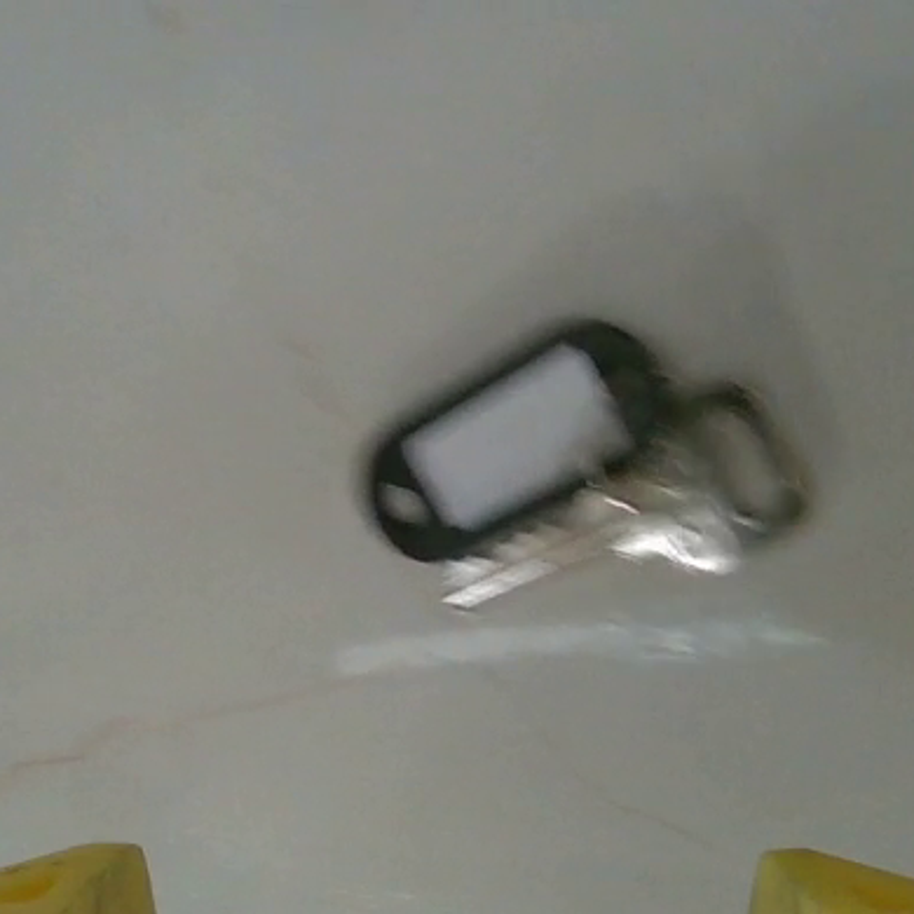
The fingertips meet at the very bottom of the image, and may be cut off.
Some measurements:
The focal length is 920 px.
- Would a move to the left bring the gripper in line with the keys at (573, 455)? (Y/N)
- N
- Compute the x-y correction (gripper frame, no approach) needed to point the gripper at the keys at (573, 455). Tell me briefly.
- You'd move 1.6 centimeters right and 3.0 centimeters up.
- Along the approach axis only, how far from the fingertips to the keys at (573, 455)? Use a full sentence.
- The keys at (573, 455) lies ahead of the gripper tips, along the gripper axis, by 4.8 centimeters.
